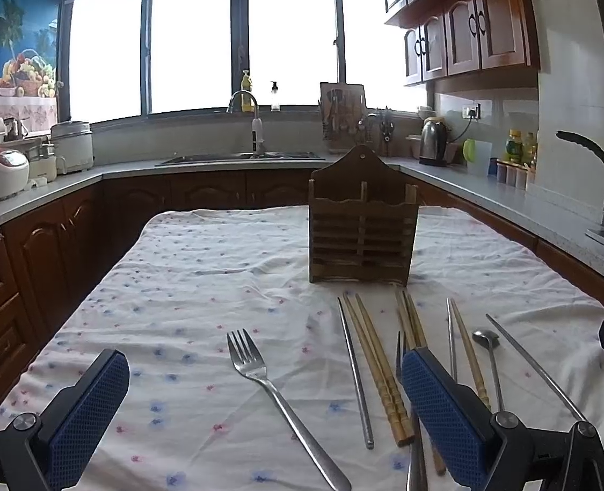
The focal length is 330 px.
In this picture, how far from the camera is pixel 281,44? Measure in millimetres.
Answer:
Depth: 1898 millimetres.
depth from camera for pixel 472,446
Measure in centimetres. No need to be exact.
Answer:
It's roughly 6 centimetres from the lens.
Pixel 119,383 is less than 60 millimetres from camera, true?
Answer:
no
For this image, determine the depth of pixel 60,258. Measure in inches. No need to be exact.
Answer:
40 inches, roughly.
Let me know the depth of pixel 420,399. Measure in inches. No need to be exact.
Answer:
That's 4 inches.
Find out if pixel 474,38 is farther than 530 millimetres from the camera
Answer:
yes
